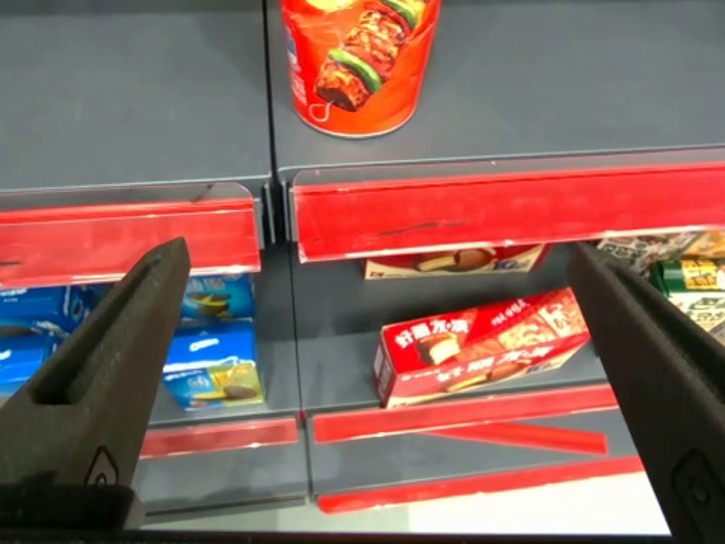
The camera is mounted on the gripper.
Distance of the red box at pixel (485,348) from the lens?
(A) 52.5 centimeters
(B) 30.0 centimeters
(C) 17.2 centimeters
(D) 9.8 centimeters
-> (A)
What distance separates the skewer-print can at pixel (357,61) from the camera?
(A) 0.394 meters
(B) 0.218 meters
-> (B)
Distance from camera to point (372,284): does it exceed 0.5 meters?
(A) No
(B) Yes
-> (B)
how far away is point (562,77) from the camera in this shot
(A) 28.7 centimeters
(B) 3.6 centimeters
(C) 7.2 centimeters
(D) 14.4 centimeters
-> (A)
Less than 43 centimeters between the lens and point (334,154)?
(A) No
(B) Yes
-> (B)
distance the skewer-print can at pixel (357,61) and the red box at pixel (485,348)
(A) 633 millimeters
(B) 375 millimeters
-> (B)
